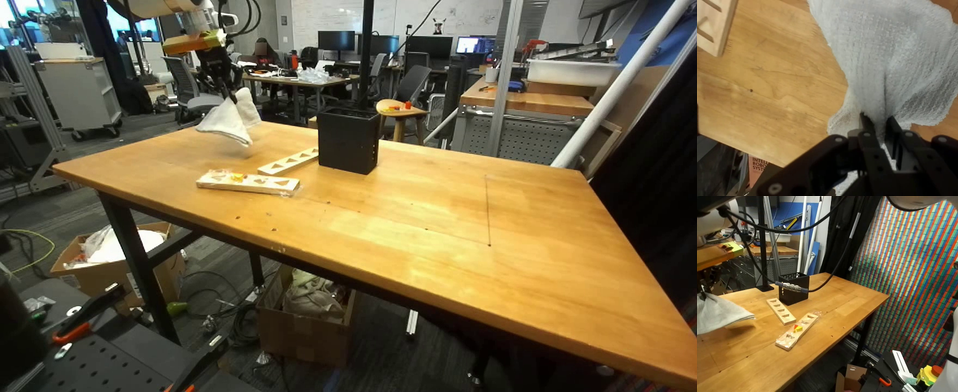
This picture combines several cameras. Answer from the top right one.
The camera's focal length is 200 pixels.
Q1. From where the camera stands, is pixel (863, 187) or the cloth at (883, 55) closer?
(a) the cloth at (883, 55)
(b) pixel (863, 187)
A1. b

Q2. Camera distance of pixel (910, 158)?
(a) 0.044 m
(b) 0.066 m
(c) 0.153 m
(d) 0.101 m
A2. d

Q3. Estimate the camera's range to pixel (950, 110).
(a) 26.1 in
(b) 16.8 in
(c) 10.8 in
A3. c

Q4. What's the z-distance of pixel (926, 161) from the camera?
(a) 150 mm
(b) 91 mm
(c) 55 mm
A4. b

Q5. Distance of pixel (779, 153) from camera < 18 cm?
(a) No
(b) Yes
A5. a

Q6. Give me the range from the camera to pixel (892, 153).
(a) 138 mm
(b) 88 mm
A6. a

